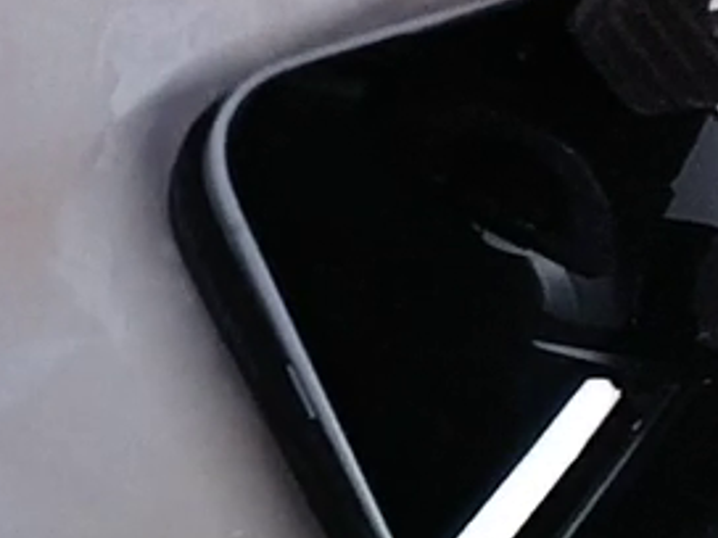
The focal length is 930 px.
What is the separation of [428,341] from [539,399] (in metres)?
0.02

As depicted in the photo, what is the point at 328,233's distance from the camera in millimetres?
109

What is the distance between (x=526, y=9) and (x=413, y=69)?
0.075 ft

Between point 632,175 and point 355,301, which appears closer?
point 355,301

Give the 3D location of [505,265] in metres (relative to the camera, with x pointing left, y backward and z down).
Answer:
(-0.018, -0.117, -0.001)

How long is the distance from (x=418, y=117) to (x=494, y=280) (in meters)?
0.02

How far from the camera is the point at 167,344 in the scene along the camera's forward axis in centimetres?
10.8

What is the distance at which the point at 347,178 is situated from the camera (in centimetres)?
11.1

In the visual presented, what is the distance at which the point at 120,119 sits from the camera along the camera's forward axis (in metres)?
0.11

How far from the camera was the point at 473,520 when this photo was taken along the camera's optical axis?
4.19 inches

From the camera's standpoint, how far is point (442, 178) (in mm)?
117

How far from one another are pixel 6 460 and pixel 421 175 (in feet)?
0.20

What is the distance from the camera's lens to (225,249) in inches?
4.14

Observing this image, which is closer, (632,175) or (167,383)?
(167,383)

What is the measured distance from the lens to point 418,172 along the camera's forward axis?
0.379ft

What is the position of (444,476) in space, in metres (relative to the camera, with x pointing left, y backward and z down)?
(-0.010, -0.106, 0.024)

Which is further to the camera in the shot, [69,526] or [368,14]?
[368,14]

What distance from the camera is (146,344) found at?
0.350 ft

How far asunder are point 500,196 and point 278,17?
39 millimetres

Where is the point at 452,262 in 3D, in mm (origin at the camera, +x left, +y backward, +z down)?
(-11, -114, -1)

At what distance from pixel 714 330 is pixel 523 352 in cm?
3.3
